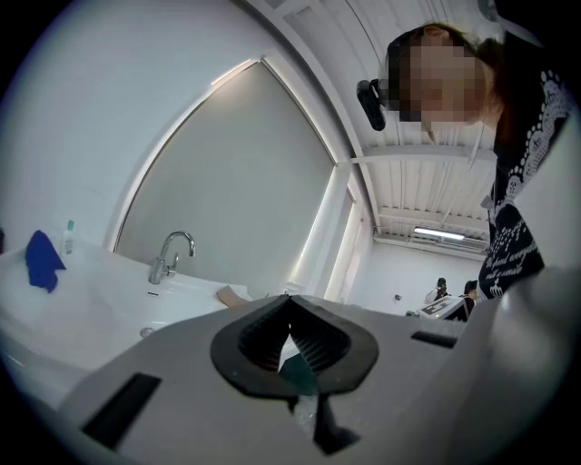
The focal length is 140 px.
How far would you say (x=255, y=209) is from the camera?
1019mm

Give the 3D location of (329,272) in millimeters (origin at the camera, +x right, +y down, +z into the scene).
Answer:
(713, 697, 2211)

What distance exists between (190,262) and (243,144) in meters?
0.853

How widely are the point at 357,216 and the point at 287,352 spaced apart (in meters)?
2.572

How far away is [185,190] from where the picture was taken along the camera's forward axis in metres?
0.650

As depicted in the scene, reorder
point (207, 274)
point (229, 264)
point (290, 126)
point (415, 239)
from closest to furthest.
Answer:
1. point (207, 274)
2. point (229, 264)
3. point (290, 126)
4. point (415, 239)

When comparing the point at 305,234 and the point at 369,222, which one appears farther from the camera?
the point at 369,222

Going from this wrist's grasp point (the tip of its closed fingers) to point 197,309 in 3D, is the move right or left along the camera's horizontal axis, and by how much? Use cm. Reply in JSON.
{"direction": "left", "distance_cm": 38.2}

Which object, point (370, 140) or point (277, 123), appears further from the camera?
point (370, 140)

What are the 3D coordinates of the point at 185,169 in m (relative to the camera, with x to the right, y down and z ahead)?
(-0.572, -0.345, 0.628)

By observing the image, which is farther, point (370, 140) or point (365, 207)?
point (365, 207)

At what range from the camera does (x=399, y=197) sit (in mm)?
2304

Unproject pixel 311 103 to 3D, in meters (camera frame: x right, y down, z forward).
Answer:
(0.251, -1.325, 1.117)

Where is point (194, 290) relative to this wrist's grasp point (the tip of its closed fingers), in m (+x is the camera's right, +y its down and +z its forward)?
(-0.456, 0.233, 0.448)

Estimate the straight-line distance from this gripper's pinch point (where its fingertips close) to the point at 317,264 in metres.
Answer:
1.482

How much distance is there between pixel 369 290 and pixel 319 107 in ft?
14.333

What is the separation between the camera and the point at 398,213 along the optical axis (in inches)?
102.88

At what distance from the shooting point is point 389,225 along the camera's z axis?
3.355m

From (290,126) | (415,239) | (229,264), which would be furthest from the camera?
(415,239)

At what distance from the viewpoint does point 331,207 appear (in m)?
1.648

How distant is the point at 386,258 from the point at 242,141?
14.796ft

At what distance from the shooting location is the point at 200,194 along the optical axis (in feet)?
2.344

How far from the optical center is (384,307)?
314.8 cm

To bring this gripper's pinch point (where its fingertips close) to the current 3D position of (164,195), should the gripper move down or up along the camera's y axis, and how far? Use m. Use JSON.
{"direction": "up", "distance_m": 0.240}

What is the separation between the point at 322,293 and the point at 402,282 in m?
2.905

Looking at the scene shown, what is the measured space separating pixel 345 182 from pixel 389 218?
224.2 cm

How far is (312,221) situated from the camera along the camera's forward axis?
1.620 meters
